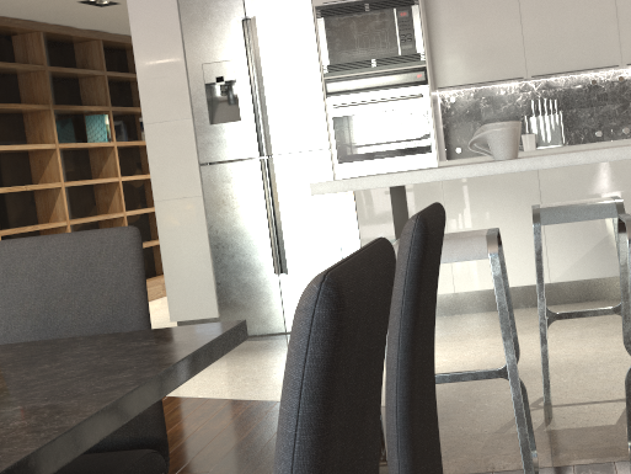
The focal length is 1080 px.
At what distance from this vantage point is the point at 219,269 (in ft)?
23.6

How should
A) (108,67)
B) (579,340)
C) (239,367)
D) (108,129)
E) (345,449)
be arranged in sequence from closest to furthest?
1. (345,449)
2. (579,340)
3. (239,367)
4. (108,129)
5. (108,67)

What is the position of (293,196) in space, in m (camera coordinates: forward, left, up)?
(7.06, 0.14, 0.26)

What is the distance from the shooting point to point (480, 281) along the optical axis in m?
6.87

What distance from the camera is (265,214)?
7104mm

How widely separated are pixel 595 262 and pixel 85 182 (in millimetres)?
4687

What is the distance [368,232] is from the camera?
22.9ft

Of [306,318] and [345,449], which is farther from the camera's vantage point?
[345,449]

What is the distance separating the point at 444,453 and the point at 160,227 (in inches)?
152

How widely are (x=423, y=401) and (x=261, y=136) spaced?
5.59m

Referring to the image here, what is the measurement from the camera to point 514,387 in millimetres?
3028

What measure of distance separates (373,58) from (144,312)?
182 inches

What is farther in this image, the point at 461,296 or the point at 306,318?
the point at 461,296

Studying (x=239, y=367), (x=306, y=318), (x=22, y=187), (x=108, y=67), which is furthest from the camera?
(x=108, y=67)

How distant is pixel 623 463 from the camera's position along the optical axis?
338 cm

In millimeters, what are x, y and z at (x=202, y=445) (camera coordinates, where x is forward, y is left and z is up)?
(4407, 451, -836)

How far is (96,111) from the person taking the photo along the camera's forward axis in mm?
9882

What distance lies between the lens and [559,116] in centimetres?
705

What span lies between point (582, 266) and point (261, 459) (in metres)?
3.34

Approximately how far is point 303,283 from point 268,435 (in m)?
2.72

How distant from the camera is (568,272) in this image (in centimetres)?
675

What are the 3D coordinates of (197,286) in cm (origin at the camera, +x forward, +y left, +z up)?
(724, 77, -32)

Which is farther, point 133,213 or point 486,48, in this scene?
point 133,213
